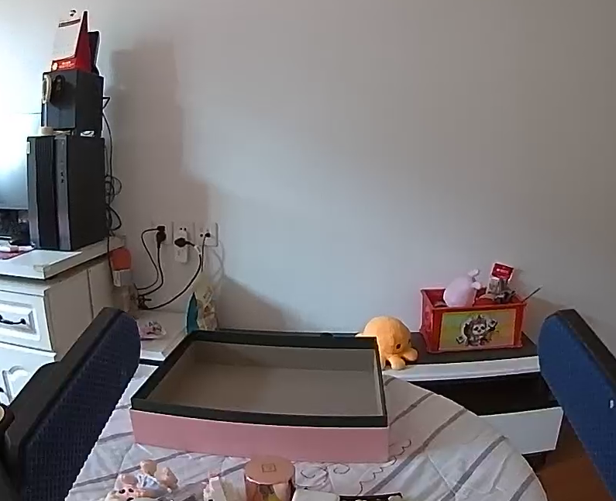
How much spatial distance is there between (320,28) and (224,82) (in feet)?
1.281

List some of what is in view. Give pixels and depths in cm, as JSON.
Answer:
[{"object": "red box", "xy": [473, 326], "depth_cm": 147.2}, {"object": "orange plush", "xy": [394, 337], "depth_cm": 141.4}]

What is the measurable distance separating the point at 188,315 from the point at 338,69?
3.190 ft

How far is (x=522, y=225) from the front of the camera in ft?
5.291

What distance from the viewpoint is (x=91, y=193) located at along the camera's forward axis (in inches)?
59.11

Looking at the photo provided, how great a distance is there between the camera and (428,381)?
1.347 m

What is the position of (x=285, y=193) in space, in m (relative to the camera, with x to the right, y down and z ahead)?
(-0.078, -0.195, 1.641)

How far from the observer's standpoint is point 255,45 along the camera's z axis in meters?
1.563

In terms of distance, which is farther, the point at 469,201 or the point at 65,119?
the point at 469,201

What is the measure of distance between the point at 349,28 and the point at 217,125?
1.901 ft

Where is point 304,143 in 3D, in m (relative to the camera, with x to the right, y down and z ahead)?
(-0.012, -0.366, 1.609)

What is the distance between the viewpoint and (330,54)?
1.554m

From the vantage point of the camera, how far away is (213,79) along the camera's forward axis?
159.1 cm

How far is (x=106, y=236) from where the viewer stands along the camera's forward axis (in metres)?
1.627

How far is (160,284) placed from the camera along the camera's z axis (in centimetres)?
170.4

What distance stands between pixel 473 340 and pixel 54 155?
4.778 feet

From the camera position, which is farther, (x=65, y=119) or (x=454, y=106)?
(x=454, y=106)
